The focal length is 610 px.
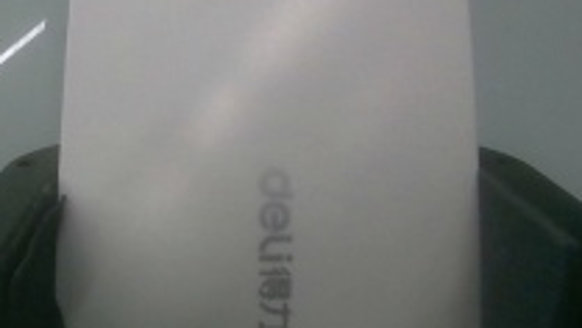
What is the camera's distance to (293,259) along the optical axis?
3.37 inches

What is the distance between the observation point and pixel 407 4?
0.311 feet

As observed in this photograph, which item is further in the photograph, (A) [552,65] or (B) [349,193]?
(A) [552,65]

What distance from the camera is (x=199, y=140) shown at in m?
0.09

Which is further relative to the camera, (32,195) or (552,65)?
(552,65)

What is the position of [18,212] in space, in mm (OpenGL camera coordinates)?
(-35, -6, -73)

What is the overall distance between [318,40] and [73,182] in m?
0.04

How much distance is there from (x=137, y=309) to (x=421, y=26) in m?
0.06

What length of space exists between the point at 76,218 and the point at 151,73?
2.3 centimetres

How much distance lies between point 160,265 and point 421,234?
37 mm

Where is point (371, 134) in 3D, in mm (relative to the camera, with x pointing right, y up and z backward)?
(11, 4, -90)

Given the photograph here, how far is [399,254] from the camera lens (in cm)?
8.9

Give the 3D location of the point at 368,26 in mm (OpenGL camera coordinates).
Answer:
(11, 21, -93)

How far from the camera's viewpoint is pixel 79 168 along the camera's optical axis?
0.270ft

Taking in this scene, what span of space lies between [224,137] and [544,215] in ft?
0.14

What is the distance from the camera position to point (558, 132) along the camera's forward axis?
0.566 ft

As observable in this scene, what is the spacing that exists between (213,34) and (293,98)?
15 millimetres

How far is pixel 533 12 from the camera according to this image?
0.17 m

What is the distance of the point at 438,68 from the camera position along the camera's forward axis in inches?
3.70

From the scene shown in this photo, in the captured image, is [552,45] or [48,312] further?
[552,45]

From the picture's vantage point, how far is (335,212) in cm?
8.7
